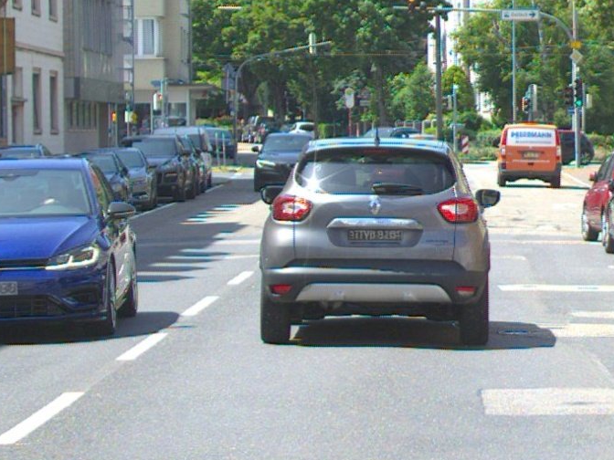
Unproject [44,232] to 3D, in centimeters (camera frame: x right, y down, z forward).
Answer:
(-212, 2, 2546)

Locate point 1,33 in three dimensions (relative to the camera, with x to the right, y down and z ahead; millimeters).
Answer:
(-6737, -4319, 69620)

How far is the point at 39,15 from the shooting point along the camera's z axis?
75954 millimetres

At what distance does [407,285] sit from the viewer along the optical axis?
75.0ft

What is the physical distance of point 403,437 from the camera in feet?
54.7

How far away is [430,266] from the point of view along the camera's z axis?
74.9 ft

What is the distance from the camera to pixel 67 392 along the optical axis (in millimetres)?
19410

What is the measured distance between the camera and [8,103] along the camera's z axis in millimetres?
71815

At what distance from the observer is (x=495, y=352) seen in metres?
23.2

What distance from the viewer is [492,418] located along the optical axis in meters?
18.0

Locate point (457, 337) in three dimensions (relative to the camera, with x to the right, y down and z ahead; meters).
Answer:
(1.22, 0.86, 25.38)

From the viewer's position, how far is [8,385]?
20587 mm
